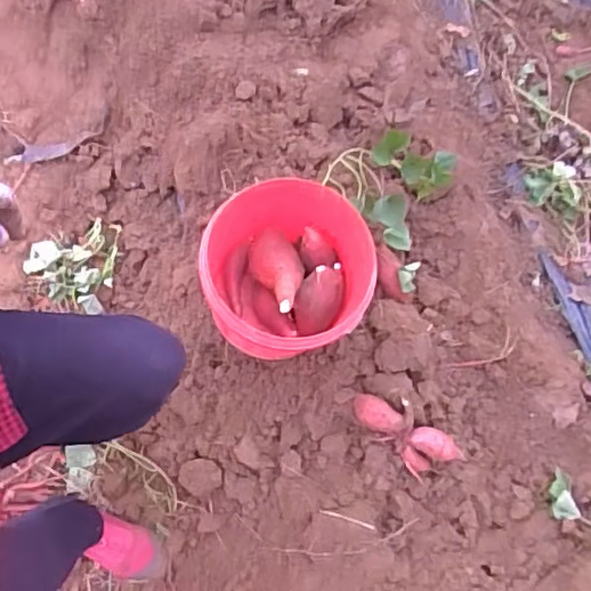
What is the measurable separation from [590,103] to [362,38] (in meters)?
0.565

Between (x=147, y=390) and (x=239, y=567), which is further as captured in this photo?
(x=239, y=567)

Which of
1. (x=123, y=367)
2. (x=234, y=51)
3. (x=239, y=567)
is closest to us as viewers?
(x=123, y=367)

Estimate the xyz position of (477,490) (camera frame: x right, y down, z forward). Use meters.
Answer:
(0.315, 0.340, 1.151)

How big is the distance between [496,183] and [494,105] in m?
0.247

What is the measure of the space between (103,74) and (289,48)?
1.422ft

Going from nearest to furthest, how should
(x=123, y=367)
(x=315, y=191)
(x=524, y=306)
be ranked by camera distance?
(x=123, y=367), (x=315, y=191), (x=524, y=306)

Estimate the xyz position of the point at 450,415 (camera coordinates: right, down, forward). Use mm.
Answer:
(272, 214, 1169)

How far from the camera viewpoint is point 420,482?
43.88 inches

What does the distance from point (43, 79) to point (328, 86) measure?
719mm

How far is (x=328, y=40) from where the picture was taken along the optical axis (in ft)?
4.877

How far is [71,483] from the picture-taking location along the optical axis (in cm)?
122.0

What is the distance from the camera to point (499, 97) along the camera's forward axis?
1.573m

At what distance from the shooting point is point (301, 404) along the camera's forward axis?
1140mm

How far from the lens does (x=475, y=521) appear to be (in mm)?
1119

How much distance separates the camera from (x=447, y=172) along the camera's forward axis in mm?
1218

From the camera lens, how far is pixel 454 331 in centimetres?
122.6

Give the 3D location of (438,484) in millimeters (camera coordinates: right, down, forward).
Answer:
(244, 326, 1132)

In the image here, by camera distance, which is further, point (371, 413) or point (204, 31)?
point (204, 31)

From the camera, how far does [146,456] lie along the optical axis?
121.3 cm

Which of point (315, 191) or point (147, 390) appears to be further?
point (315, 191)

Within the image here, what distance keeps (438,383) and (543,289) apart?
1.132 ft

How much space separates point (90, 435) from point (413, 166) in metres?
0.778
